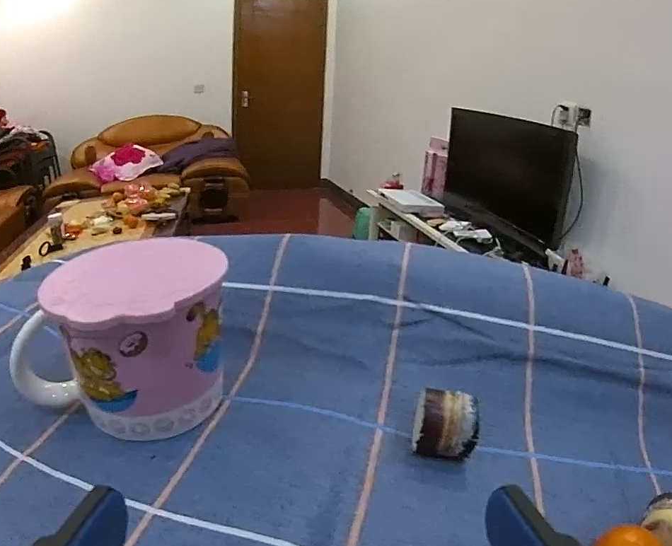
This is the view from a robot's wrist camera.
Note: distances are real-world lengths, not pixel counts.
Operator: So how far is the point at 506,183 from the point at 336,30?
Robot: 3.12 m.
Operator: Need the closer of the point at 301,452 and the point at 120,226 to the camera.
Robot: The point at 301,452.
Operator: How far back from the lens is the point at 576,295?
Robot: 0.28 m.
Operator: For this image, determine the depth of the point at 336,30.
Robot: 3.89 m.
Operator: Can you tell how far the point at 182,31 is from the camera?
Robot: 3.44 m.
Operator: how far the point at 53,286 from the point at 301,452
Robot: 0.15 m.
Operator: Camera distance of the point at 53,286?
Robot: 0.19 m.
Operator: How far is the point at 506,183 from me, looking through this camera?
Robot: 1.66 m.
